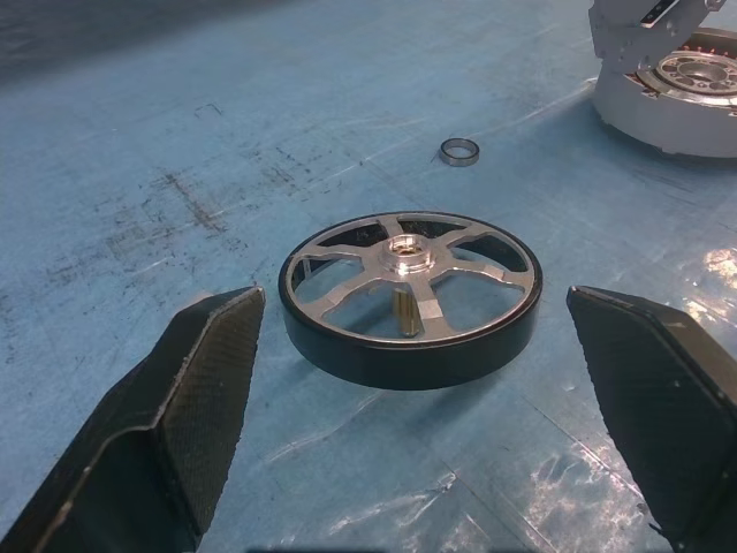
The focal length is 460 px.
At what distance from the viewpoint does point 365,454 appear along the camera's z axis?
0.441ft

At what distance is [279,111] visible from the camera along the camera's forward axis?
0.27 metres

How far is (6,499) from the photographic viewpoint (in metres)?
0.13

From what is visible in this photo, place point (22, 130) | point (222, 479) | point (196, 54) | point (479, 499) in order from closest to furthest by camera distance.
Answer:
point (222, 479)
point (479, 499)
point (22, 130)
point (196, 54)

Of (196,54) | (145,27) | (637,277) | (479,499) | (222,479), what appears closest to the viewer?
(222,479)

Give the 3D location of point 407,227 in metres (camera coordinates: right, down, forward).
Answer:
(0.014, -0.020, 0.173)

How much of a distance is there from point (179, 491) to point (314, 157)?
19.6 cm

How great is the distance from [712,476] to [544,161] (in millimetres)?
192

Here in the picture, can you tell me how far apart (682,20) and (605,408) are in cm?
18.4

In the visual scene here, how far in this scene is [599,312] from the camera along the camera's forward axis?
8.9 cm

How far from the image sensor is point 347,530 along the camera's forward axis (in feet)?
0.40

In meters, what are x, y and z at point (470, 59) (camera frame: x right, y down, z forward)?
(0.068, -0.150, 0.307)

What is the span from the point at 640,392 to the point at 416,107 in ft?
0.74

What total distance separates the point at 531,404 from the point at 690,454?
0.263 feet

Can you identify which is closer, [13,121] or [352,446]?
[352,446]

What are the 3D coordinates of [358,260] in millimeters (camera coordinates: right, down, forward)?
(-4, -6, 152)

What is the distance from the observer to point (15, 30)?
370 millimetres

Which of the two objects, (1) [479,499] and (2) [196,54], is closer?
(1) [479,499]

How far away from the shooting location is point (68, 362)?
159 mm

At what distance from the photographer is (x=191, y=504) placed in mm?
67

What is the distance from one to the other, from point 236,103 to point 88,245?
12.9 centimetres

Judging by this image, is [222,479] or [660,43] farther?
[660,43]

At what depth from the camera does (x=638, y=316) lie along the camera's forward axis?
0.253ft
